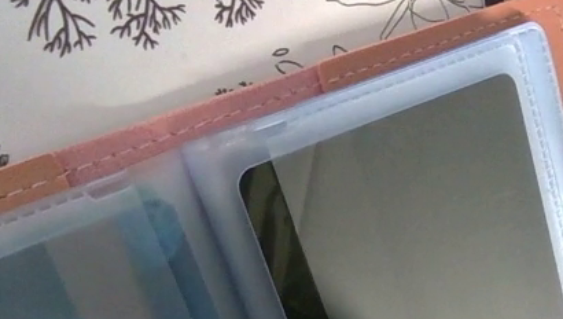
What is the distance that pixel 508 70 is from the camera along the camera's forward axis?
0.10m

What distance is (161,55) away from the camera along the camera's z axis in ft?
0.32

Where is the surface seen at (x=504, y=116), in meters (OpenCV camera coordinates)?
(0.041, -0.008, 0.105)

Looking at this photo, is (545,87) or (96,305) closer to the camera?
(96,305)

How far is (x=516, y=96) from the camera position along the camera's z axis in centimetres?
10.5

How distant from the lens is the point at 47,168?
3.57 inches

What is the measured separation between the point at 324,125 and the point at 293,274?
0.080 feet

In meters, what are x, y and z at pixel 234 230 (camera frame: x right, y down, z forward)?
(-0.007, 0.011, 0.093)

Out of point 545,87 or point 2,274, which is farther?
point 545,87

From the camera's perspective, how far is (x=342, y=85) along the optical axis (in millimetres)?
101

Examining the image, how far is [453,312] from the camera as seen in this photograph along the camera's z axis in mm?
104

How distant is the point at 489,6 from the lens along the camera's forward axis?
0.12 m

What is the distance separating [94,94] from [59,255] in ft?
0.08

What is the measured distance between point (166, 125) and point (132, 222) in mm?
16

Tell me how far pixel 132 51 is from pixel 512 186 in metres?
0.07

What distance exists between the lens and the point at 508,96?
10.5cm

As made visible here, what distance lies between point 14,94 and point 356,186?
0.05 metres

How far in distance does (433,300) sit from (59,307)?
0.06m

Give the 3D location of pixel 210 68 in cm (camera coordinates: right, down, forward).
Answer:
(-1.1, -1.5, 10.1)

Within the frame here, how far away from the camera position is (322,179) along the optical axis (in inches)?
3.79
